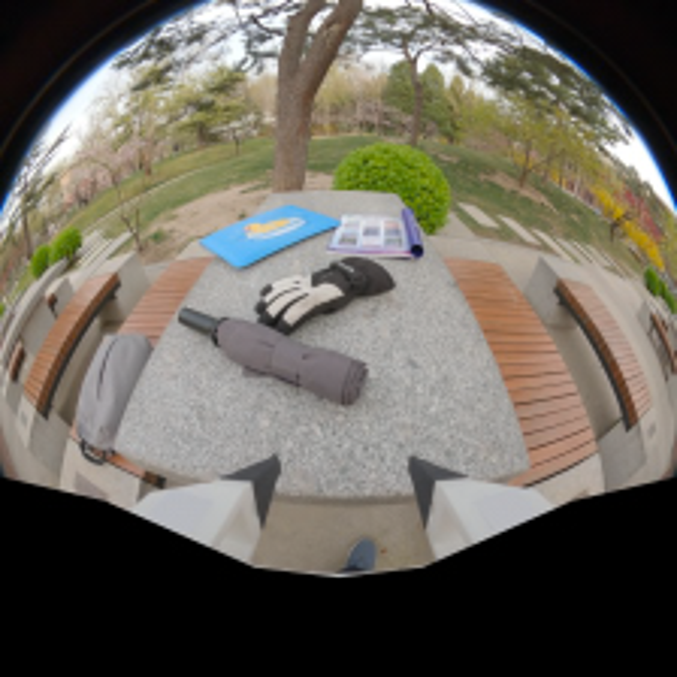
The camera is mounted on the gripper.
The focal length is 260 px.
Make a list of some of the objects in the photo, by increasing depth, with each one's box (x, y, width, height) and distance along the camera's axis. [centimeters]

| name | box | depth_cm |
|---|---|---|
| gray folded umbrella | [178, 308, 188, 97] | 28.7 |
| black and white glove | [254, 257, 142, 78] | 39.4 |
| blue folder | [199, 206, 139, 63] | 59.6 |
| wooden bench | [447, 260, 151, 227] | 66.2 |
| wooden bench | [109, 257, 103, 230] | 100.8 |
| green round bush | [332, 142, 118, 91] | 160.0 |

